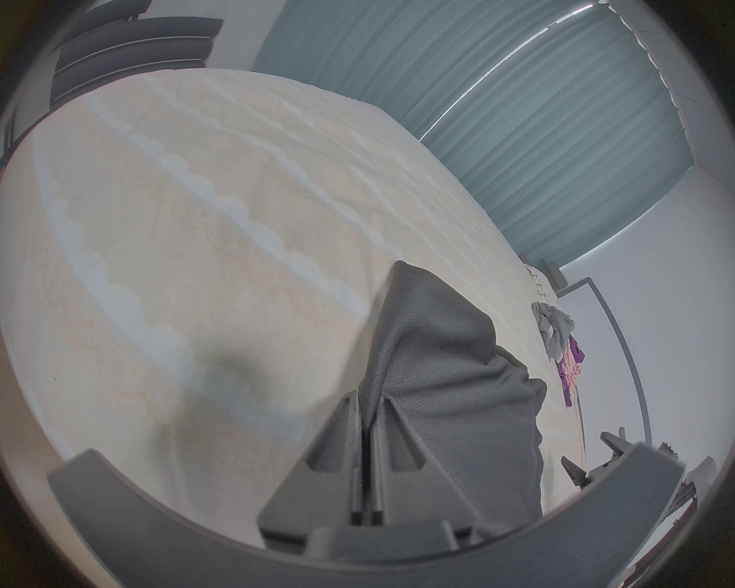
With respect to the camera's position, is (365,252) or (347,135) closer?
(365,252)

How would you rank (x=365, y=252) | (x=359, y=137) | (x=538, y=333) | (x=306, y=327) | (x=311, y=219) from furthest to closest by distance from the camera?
(x=538, y=333)
(x=359, y=137)
(x=365, y=252)
(x=311, y=219)
(x=306, y=327)

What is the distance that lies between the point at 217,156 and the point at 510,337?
445 mm

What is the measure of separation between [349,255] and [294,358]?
0.275 feet

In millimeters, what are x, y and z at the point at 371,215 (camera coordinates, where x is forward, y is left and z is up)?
(189, -5, 78)

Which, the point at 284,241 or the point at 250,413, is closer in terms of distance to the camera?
the point at 250,413

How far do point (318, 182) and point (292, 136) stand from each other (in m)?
0.085

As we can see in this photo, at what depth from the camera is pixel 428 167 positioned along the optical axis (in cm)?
56.0

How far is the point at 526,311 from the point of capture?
50.7 cm

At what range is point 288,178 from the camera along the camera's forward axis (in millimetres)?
138

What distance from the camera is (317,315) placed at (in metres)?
0.107

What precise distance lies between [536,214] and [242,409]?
6.511 ft

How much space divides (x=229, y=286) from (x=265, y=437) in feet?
0.226

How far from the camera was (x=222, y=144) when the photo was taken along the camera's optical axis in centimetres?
11.0

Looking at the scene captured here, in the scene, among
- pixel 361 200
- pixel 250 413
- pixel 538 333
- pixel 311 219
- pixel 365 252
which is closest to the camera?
pixel 250 413

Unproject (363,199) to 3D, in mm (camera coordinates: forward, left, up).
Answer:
(193, 3, 97)

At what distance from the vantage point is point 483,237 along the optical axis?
531 mm

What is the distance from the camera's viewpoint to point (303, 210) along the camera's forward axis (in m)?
0.133

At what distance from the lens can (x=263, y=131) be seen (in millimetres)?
148

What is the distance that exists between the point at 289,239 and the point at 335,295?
1.78 inches

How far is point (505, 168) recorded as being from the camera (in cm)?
112.2

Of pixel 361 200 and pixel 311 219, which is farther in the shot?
pixel 361 200

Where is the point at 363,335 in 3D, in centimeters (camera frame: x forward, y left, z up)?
(12.1, 0.2, -2.5)
